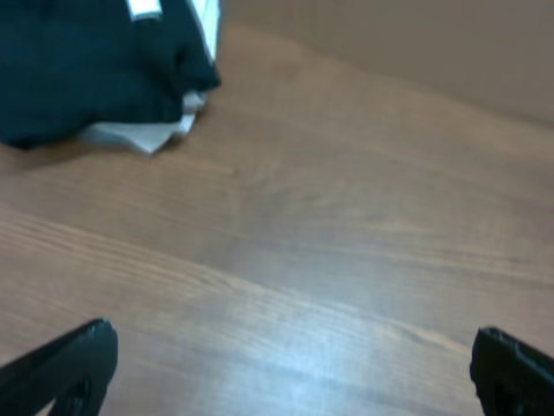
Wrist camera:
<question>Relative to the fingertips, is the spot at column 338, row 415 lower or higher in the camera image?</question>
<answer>In the camera image, the spot at column 338, row 415 appears lower than the fingertips.</answer>
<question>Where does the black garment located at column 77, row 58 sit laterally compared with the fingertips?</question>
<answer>Maybe 20.4 cm left.</answer>
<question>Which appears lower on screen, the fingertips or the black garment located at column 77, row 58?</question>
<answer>In the photo, the fingertips appear lower than the black garment located at column 77, row 58.</answer>
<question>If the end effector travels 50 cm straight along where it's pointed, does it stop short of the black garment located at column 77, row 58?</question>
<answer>No</answer>
